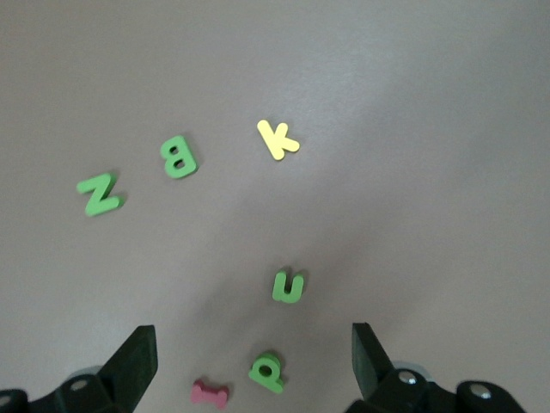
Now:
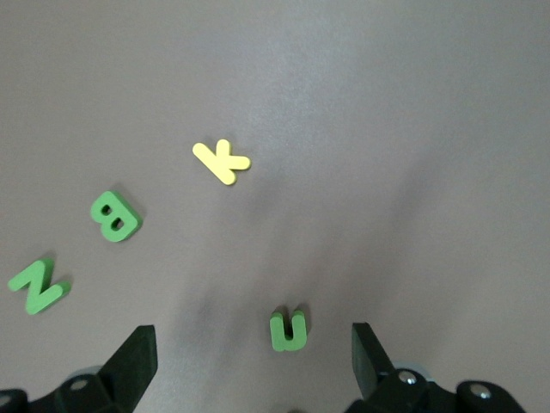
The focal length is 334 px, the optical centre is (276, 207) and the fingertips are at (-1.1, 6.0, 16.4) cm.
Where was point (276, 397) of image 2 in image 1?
[261, 336]
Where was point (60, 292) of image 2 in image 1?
[116, 205]
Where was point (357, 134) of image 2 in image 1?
[387, 151]
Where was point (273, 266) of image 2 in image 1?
[291, 234]
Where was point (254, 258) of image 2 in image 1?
[278, 223]
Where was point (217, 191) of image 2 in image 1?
[266, 162]
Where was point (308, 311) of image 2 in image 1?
[307, 276]
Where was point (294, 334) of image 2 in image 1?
[291, 290]
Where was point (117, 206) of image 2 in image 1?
[183, 149]
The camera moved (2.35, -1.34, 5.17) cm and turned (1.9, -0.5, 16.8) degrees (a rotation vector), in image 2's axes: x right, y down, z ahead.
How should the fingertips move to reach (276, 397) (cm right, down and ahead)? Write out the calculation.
In image 1: (261, 336)
Lens distortion: small
Corrected for the turn = (261, 336) rotated by (-1.9, 0.5, -16.8) degrees = (304, 347)
Disparity in y = 347 - 397 = -50 px
Pixels from centre = 347 - 207 = 140 px
Depth = (focal length * move down - pixels from centre * move ahead) / disparity = (334 * (-1.34) - 140 * 5.17) / (-50) = (-447.56 - 723.8) / (-50) = -1171.36 / (-50) = 23.4 cm
Right of the camera ~ 0.0 cm
Down from the camera ~ 13.5 cm
Offset = (right, down, depth) - fingertips = (0.0, 13.5, 23.4) - (-1.1, 6.0, 16.4) = (1.1, 7.5, 7.0) cm
Would the fingertips close on that exact spot? no
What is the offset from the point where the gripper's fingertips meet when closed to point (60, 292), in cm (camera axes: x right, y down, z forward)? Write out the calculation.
In image 1: (116, 205)
Lens distortion: small
Corrected for the turn = (116, 205) rotated by (-1.9, 0.5, -16.8) degrees = (127, 262)
Disparity in x = 127 - 60 = 67 px
Pixels from centre = 127 - 276 = -149 px
Depth = (focal length * move right - pixels from centre * move ahead) / disparity = (334 * 2.35 - (-149) * 5.17) / 67 = (784.9 - (-770.33)) / 67 = 1555.23 / 67 = 23.2 cm
Right of the camera ~ -15.2 cm
Down from the camera ~ 6.0 cm
Offset = (right, down, depth) - fingertips = (-15.2, 6.0, 23.2) - (-1.1, 6.0, 16.4) = (-14.1, 0.0, 6.8) cm
Would the fingertips close on that exact spot? no
